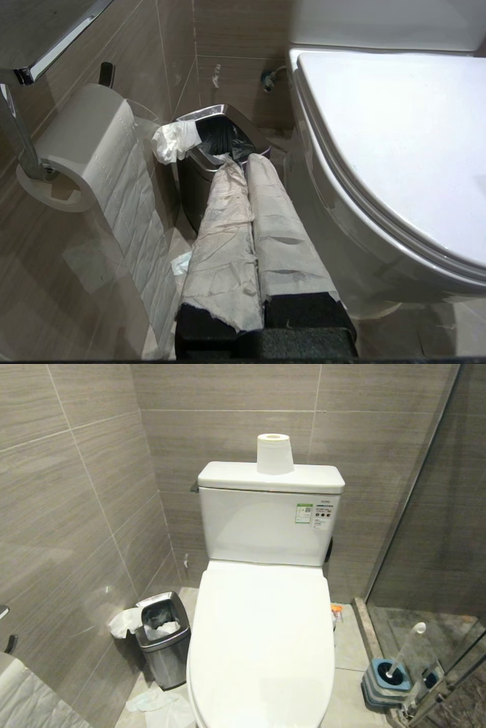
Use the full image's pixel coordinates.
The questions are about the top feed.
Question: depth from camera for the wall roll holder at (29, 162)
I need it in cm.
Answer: 21.2

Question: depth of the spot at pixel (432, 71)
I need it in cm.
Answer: 64.1

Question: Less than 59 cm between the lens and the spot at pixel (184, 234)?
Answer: No.

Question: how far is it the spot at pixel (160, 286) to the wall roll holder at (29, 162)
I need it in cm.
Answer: 30.1

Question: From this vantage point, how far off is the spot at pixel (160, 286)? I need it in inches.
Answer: 18.2

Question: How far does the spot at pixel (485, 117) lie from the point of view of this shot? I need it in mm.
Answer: 553

